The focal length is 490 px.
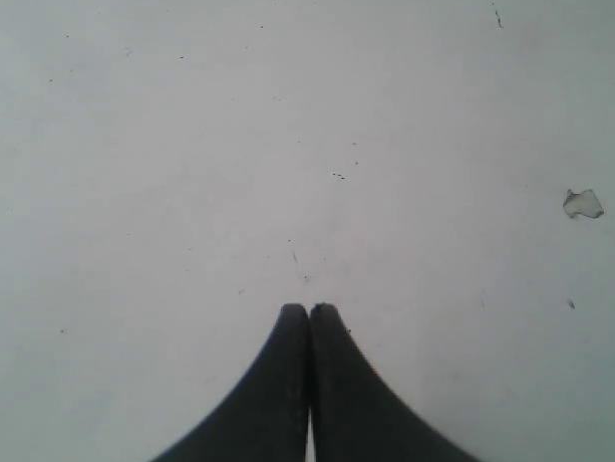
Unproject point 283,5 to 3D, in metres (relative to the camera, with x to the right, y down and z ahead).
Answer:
(-0.023, -0.219, 0.474)

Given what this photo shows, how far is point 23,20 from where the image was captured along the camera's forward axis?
20.16 inches

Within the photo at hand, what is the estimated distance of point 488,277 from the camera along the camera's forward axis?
259 millimetres

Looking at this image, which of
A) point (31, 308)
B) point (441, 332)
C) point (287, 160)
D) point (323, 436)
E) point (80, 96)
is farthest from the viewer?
point (80, 96)

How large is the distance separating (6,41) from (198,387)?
43.7 centimetres

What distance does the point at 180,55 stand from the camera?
434 mm

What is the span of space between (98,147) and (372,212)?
0.21m

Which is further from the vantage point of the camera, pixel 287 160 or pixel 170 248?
pixel 287 160

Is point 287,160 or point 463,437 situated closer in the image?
point 463,437

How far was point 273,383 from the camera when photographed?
0.271 ft

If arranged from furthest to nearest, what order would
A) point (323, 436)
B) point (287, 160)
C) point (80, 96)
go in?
point (80, 96)
point (287, 160)
point (323, 436)

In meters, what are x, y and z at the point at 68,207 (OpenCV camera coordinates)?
(-0.157, -0.016, 0.325)

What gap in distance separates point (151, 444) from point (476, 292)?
0.17 metres

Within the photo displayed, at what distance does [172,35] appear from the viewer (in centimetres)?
46.0

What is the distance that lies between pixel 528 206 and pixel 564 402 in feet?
0.37

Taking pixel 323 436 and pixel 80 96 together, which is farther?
pixel 80 96

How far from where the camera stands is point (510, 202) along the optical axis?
0.947ft

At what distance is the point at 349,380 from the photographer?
0.274 ft

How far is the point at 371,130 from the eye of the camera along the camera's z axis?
0.34m

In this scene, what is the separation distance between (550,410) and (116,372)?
0.20 metres

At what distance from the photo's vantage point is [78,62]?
0.44m

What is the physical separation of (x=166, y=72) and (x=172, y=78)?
1.3 centimetres

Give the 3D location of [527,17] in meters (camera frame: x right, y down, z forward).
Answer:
(0.184, -0.178, 0.412)
